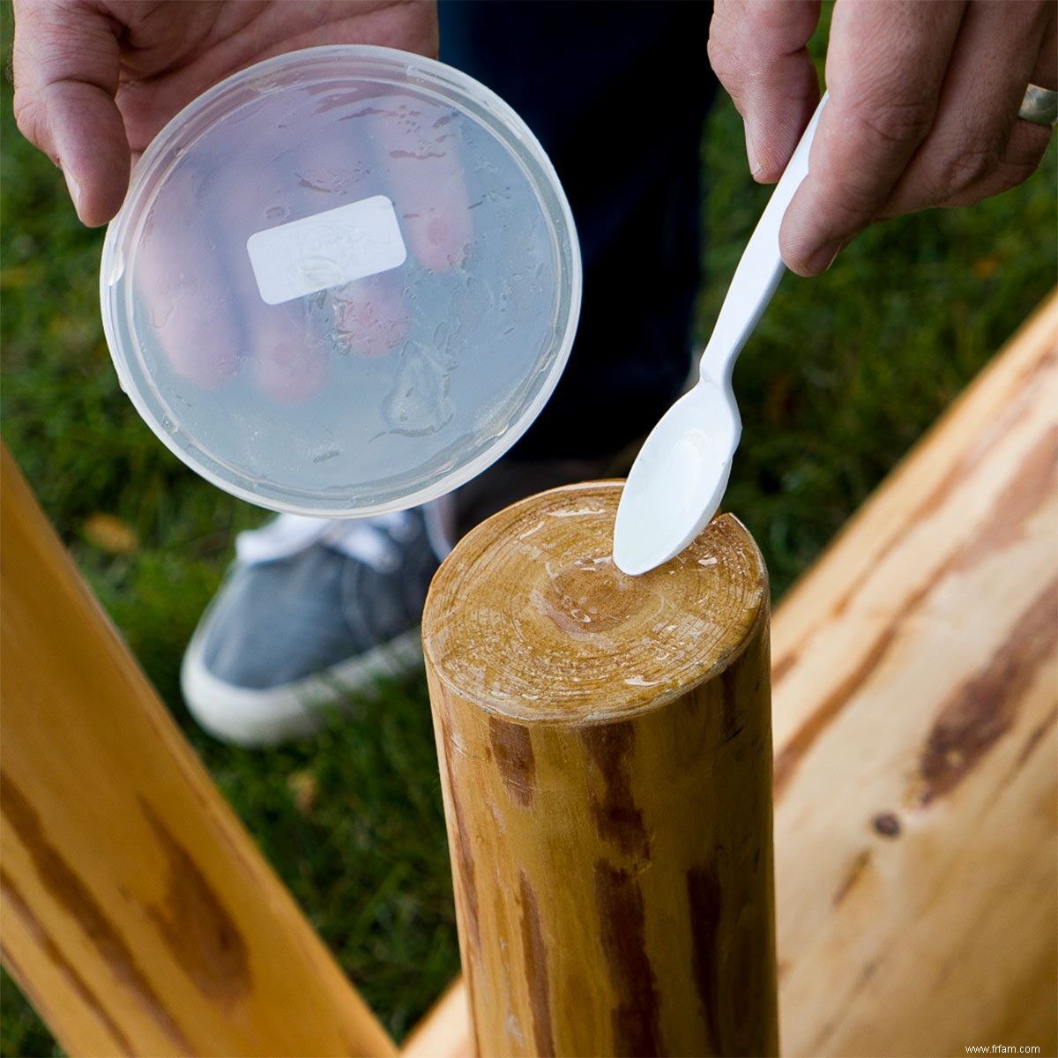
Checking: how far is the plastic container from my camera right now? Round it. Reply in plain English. Roughly 0.51 m from the viewpoint.
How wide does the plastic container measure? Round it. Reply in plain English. My estimate is 0.12 m.
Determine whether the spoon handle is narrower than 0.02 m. yep
